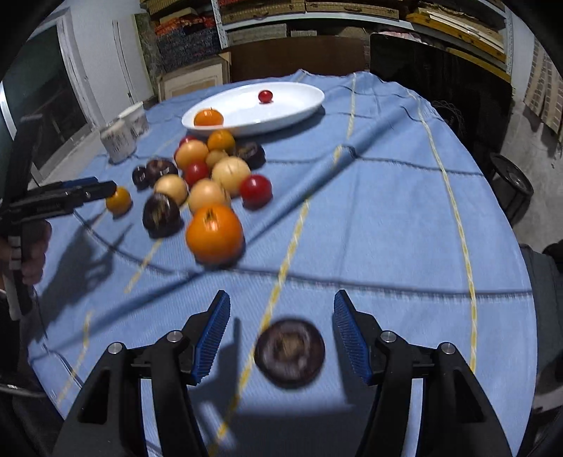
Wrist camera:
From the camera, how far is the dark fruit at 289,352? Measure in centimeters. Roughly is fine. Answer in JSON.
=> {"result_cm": 11}
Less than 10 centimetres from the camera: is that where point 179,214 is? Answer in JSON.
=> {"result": false}
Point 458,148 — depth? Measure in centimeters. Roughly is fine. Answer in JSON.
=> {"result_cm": 23}
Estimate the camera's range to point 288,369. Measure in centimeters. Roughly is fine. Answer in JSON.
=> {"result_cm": 10}
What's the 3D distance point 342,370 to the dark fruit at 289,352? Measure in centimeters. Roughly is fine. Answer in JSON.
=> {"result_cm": 4}
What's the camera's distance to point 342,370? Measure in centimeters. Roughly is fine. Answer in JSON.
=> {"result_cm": 11}
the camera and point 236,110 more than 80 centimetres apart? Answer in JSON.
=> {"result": false}
